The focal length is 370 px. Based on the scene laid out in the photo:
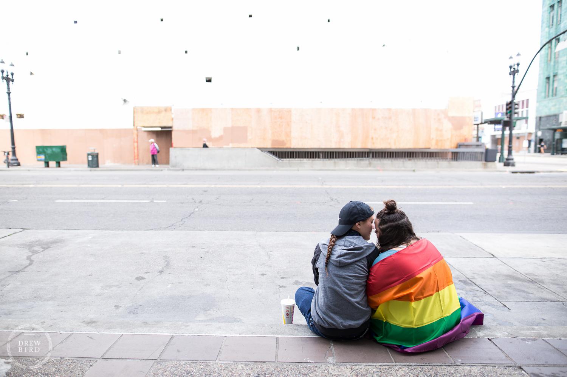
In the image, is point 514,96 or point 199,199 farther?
point 514,96

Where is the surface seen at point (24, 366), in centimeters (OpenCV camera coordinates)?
(-180, 125, 260)

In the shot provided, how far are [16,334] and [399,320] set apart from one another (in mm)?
3057

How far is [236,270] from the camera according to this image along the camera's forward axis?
4918 mm

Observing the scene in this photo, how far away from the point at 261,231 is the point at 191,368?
441 cm

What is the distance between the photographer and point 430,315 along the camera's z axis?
2.76 metres

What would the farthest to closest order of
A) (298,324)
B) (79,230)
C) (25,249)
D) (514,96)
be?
(514,96), (79,230), (25,249), (298,324)

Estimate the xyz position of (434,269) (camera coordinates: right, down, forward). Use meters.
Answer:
(1.11, 0.60, 2.73)

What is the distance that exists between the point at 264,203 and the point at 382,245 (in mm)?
6812

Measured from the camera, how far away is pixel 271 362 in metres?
2.68

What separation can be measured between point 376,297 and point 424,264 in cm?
44

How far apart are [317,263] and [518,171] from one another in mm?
20481

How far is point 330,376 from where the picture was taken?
2518 mm

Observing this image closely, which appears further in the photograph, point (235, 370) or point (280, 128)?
point (280, 128)

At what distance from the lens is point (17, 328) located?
316cm

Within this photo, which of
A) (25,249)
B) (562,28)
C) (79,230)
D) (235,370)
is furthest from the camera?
(562,28)

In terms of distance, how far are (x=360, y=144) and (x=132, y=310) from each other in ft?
70.8

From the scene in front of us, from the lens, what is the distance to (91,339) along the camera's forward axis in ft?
9.71

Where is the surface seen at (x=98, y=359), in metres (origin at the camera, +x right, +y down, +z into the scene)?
(-1.33, 1.23, 2.68)

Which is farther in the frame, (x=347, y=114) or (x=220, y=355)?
(x=347, y=114)

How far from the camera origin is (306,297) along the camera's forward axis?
10.9ft

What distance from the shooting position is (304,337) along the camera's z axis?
302 centimetres

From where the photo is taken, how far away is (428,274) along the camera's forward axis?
2.69 m
